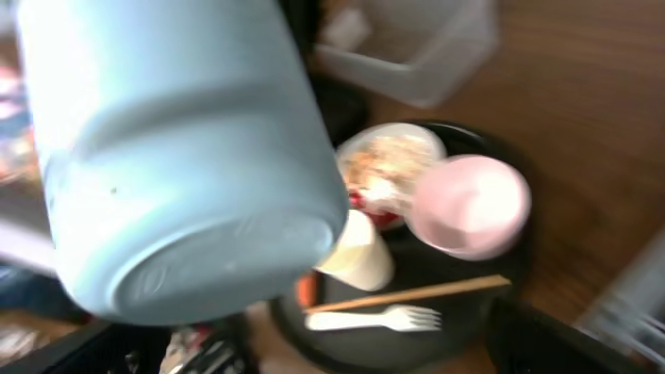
(1) How much does the wrist need to advance for the fingertips to be even with the bowl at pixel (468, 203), in cm?
Solution: 29.0 centimeters
(2) Compared with the jaws, is the bowl on the left or the right?
Solution: Right
